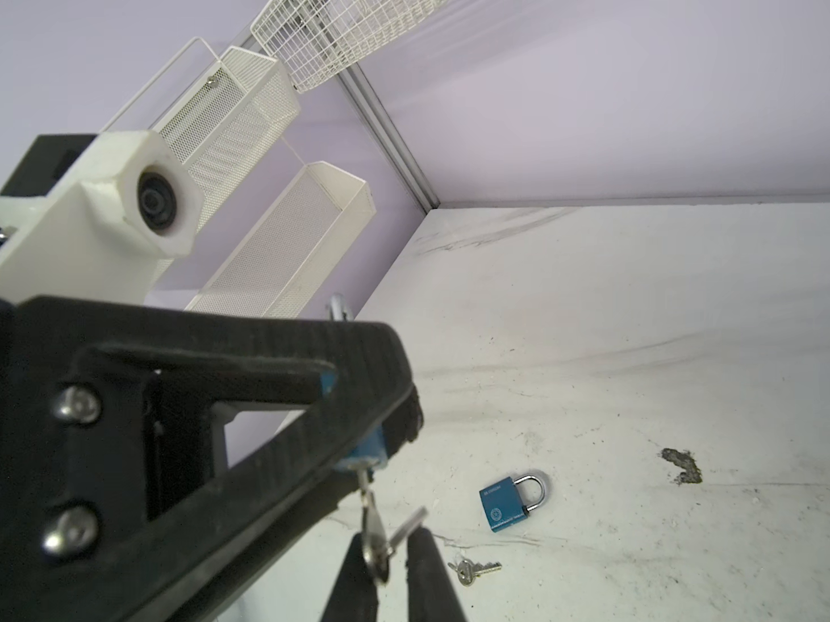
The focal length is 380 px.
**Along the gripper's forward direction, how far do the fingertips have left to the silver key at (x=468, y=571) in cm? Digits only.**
16.2

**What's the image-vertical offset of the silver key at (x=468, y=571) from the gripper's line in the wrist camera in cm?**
down by 26.3

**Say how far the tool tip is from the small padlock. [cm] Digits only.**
30.6

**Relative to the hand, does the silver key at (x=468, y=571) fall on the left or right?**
right

